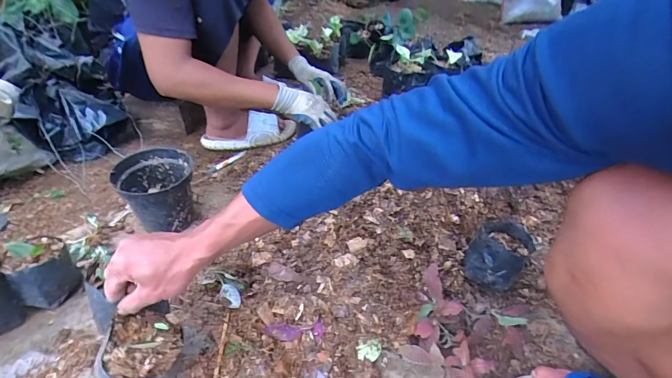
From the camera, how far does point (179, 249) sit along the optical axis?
0.43 m

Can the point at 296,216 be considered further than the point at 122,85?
No

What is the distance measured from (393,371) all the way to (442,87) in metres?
0.43

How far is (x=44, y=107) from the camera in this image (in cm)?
104.4

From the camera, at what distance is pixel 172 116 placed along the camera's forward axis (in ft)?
3.85

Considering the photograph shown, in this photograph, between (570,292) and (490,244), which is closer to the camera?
(570,292)

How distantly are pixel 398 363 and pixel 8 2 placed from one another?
1.99 metres

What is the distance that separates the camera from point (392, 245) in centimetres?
67.0

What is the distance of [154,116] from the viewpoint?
1184 millimetres

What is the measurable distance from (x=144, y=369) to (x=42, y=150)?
2.950 ft

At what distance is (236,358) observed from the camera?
562 millimetres

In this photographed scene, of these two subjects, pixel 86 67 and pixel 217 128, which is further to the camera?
pixel 86 67

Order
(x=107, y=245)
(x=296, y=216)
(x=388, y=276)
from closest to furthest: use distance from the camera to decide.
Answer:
(x=296, y=216)
(x=388, y=276)
(x=107, y=245)

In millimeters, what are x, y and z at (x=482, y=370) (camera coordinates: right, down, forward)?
(203, 251, 505)

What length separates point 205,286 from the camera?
66.5cm

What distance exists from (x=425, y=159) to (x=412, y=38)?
163.9 cm

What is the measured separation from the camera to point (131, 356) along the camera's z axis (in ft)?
1.43

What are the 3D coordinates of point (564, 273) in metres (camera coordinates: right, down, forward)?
(0.154, 0.057, 0.247)

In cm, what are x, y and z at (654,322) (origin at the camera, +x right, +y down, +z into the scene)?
(19.1, 8.0, 22.0)

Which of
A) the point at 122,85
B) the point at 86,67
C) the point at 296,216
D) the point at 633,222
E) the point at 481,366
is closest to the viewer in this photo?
the point at 633,222

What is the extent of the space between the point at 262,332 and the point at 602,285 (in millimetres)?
489

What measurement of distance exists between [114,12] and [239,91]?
16.54 inches

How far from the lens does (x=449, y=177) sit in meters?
0.32
